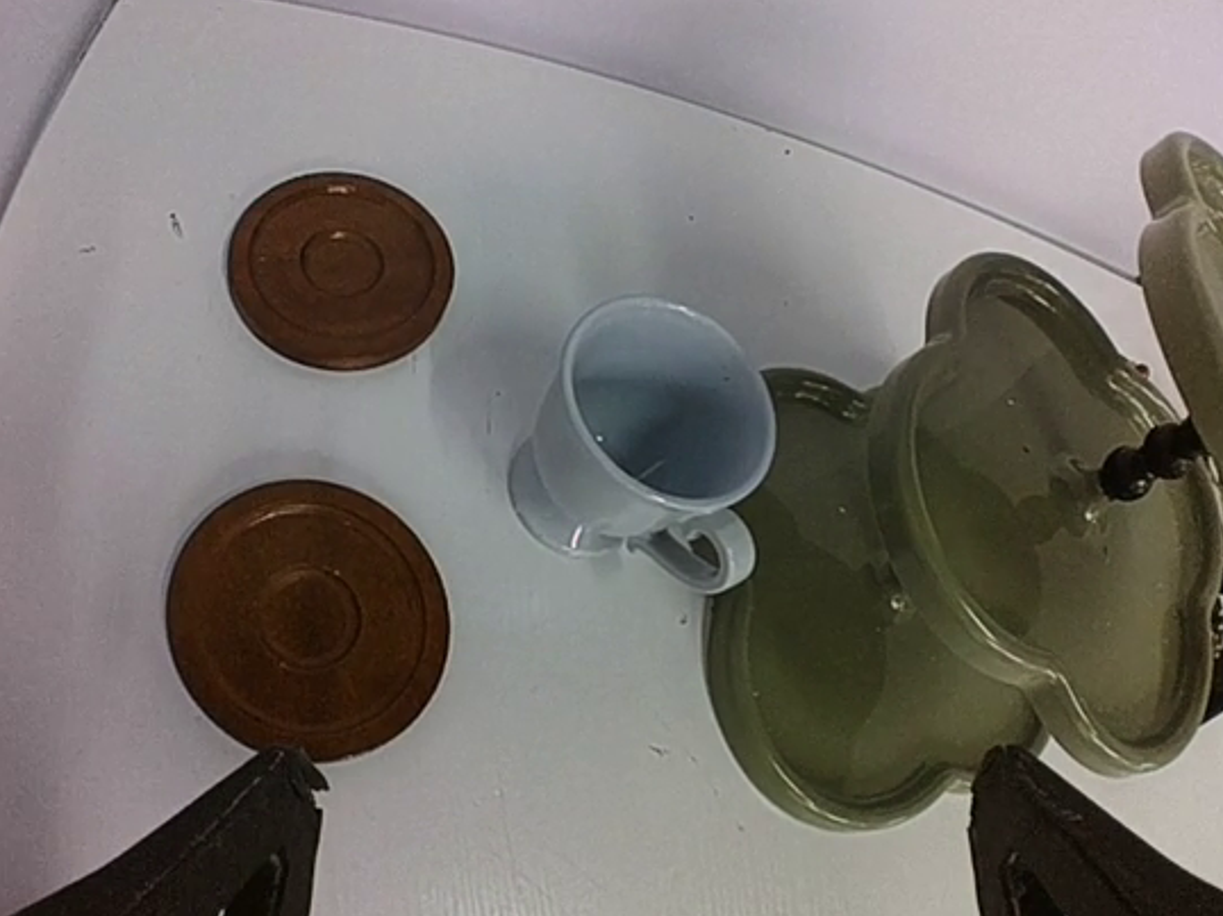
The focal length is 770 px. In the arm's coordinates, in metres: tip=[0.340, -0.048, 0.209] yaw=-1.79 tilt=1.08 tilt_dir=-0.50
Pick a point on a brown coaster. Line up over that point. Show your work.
Brown coaster: pixel (303, 608)
Going straight down, the gripper lands at: (394, 812)
Error right in the image ≈ -0.045 m
Error up in the image ≈ 0.072 m
Image right, in the arm's axes = (cos(yaw), sin(yaw)) = (cos(-1.79), sin(-1.79)) = (-0.217, -0.976)
Image up, in the arm's axes = (-sin(yaw), cos(yaw)) = (0.976, -0.217)
Move = error right × image right + error up × image up = -0.045 × (-0.217, -0.976) + 0.072 × (0.976, -0.217) = (0.080, 0.028) m
Goal = tip + move = (0.340, -0.048) + (0.080, 0.028) = (0.420, -0.020) m
Length of the move = √(0.080² + 0.028²) = 0.085 m
Lined up to begin with (within 0.02 m)? 0.085 ≥ 0.02, so no
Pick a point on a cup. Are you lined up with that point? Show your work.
Cup: pixel (653, 432)
Going straight down, the gripper lands at: (394, 812)
Error right in the image ≈ 0.084 m
Error up in the image ≈ 0.163 m
Image right, in the arm's axes = (cos(yaw), sin(yaw)) = (cos(-1.79), sin(-1.79)) = (-0.217, -0.976)
Image up, in the arm's axes = (-sin(yaw), cos(yaw)) = (0.976, -0.217)
Move = error right × image right + error up × image up = 0.084 × (-0.217, -0.976) + 0.163 × (0.976, -0.217) = (0.141, -0.117) m
Goal = tip + move = (0.340, -0.048) + (0.141, -0.117) = (0.481, -0.165) m
Length of the move = √(0.141² + (-0.117)²) = 0.183 m
Lined up (within 0.02 m)? 0.183 ≥ 0.02, so no
